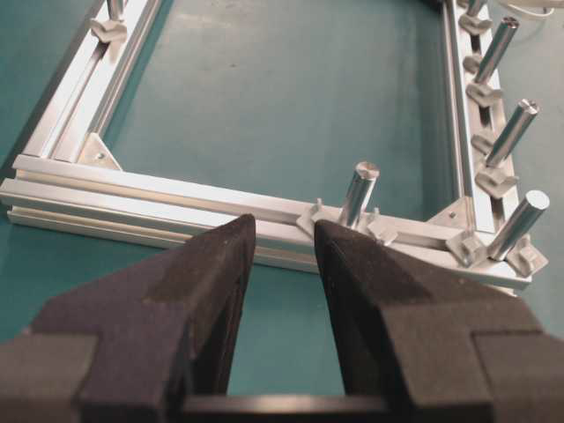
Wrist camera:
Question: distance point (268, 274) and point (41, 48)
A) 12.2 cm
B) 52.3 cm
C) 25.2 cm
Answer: C

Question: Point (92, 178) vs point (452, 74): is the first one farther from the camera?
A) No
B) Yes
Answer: A

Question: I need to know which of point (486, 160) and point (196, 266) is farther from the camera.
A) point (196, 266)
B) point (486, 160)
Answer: B

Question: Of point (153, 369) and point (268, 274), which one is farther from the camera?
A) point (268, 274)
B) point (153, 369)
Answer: A

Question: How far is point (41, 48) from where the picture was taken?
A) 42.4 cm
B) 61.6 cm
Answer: A

